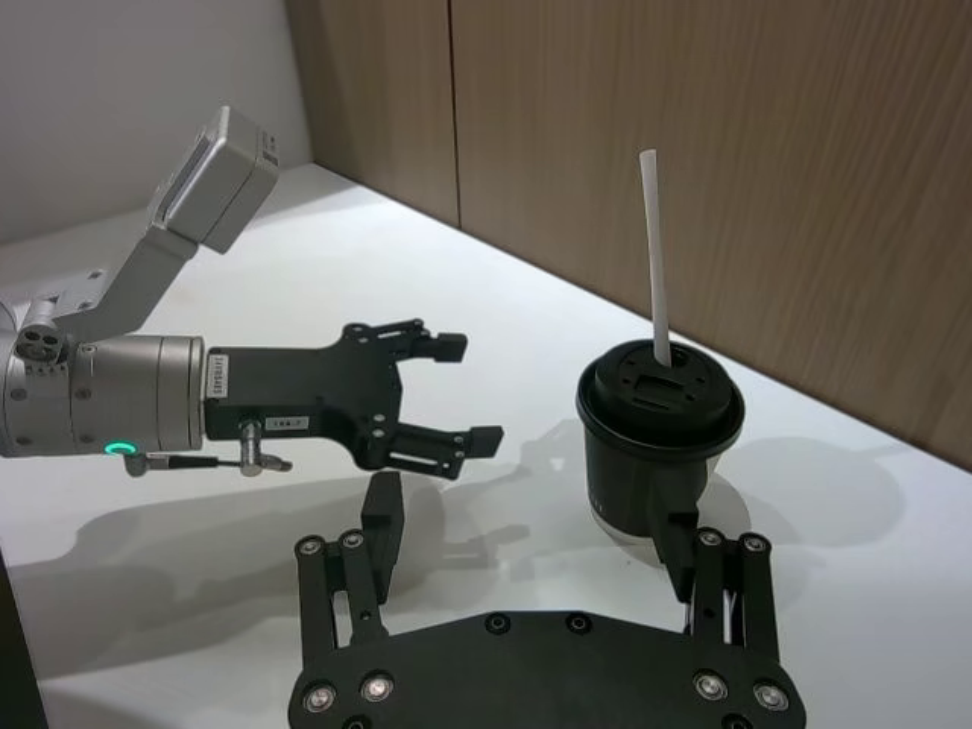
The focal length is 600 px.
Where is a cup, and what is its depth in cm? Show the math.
Location: (656, 457)
Edge pixels: (585, 448), (740, 427)
Size in the image = √((740 − 585)² + (448 − 427)²) = 156 px
Physical size ≈ 8.4 cm
Distance = focal length × physical size ÷ size in the image = 600 × 8.4 ÷ 156 = 32.3 cm
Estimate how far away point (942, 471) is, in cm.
40.2
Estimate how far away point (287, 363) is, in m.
0.317
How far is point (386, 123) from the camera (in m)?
0.762
